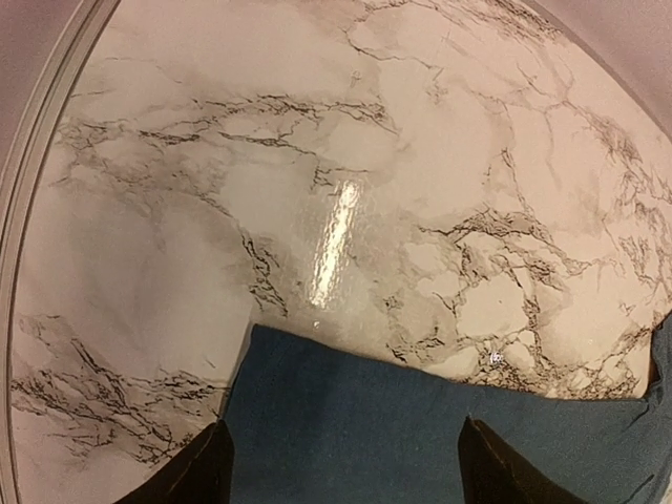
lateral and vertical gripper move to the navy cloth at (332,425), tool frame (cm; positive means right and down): (-0.7, 6.6)
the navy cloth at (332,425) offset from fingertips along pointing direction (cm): 6.0
